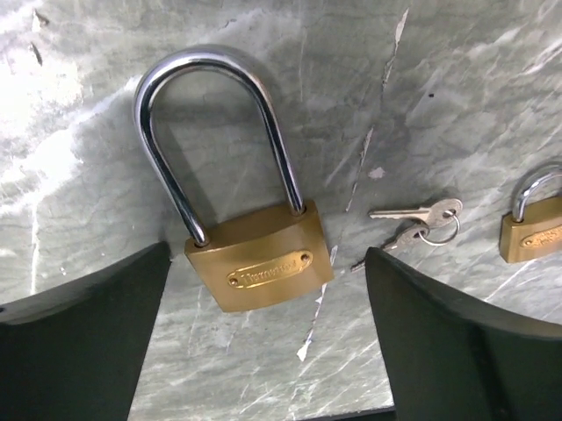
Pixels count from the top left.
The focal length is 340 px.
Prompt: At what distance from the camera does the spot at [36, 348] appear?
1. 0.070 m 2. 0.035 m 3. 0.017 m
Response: 1

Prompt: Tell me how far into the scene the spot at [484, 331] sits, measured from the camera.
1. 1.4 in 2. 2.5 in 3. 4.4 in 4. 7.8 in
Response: 2

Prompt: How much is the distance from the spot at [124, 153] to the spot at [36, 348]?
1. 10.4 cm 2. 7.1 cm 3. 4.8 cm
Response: 2

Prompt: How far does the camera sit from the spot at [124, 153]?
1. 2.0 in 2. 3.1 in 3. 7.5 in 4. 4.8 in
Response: 4

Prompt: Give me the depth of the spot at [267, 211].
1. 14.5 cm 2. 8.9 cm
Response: 1

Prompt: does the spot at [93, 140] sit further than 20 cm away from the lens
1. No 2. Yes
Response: 1

